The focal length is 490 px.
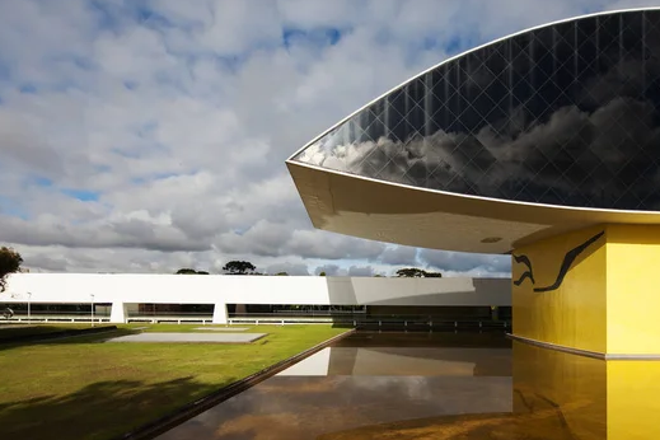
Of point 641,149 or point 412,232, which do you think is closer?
point 641,149

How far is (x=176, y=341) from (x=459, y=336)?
1597 cm

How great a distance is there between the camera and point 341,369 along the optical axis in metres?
15.9

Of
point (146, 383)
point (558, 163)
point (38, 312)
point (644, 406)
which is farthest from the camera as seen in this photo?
point (38, 312)

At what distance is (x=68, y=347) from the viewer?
20.6m

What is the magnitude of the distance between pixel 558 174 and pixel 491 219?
3539 mm

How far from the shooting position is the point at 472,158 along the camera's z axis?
1703 centimetres

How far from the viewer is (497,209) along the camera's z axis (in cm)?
1785

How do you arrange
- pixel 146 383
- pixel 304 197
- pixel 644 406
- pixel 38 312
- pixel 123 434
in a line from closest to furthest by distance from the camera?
pixel 123 434, pixel 644 406, pixel 146 383, pixel 304 197, pixel 38 312

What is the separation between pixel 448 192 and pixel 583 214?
5.08 meters

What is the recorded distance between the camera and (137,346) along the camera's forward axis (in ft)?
69.6

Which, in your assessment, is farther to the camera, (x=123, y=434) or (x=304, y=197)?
(x=304, y=197)

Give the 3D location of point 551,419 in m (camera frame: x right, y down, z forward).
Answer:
(4.25, 3.82, 9.45)

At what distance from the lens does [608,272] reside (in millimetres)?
18288

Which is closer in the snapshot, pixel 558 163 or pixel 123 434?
pixel 123 434

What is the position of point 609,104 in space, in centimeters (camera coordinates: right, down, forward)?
(1000, -411, 1722)

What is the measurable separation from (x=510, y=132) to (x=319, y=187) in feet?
23.8

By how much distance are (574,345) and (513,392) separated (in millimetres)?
10268

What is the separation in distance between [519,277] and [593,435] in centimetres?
2067

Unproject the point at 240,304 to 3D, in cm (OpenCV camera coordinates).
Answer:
(-736, 700, 4146)

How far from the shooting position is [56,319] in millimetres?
41673

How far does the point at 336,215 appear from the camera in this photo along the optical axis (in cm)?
2438

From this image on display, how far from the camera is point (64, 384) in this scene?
12350 mm
